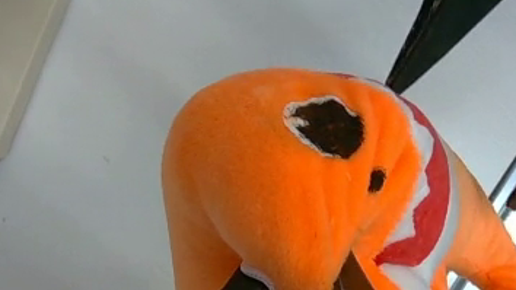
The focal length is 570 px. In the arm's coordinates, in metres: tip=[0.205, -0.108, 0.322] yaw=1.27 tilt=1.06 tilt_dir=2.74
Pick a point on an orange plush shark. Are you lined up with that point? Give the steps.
Orange plush shark: pixel (298, 169)
Where the gripper would land, going straight down: (233, 281)
Gap right in the picture ≈ -0.007 m, ignoring height (the point only appears right of the landing spot because of the viewpoint)
Gap up in the picture ≈ 0.018 m
Picture right, in the arm's axes = (cos(yaw), sin(yaw)) = (cos(1.27), sin(1.27)) = (0.296, 0.955)
Picture up, in the arm's axes = (-sin(yaw), cos(yaw)) = (-0.955, 0.296)
Move = gap right × picture right + gap up × picture up = -0.007 × (0.296, 0.955) + 0.018 × (-0.955, 0.296) = (-0.019, -0.001) m
Goal = tip + move = (0.205, -0.108) + (-0.019, -0.001) = (0.186, -0.109) m
Length of the move = √((-0.019)² + (-0.001)²) = 0.019 m
Lined up (within 0.02 m)? 0.019 < 0.02, so yes
